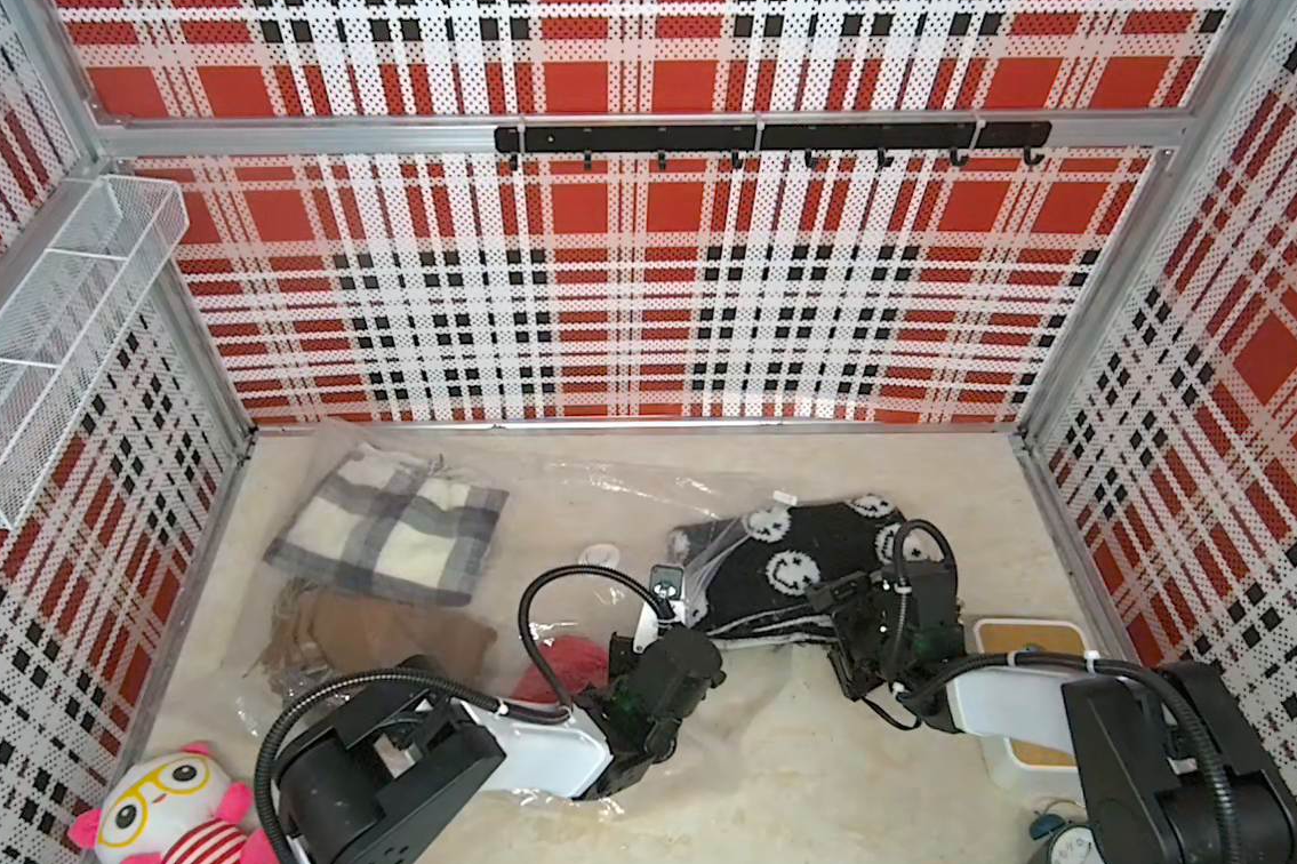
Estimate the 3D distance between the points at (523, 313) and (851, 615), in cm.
59.1
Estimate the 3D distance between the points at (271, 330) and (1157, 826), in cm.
110.6
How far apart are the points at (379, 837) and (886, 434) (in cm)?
100.7
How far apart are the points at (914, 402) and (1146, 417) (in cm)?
30.8
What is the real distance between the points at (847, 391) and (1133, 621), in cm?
48.3
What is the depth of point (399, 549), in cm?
102.9
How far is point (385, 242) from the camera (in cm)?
104.1
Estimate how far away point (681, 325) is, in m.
1.17
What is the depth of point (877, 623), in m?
0.87
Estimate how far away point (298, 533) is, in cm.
105.6
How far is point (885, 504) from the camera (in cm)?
105.5
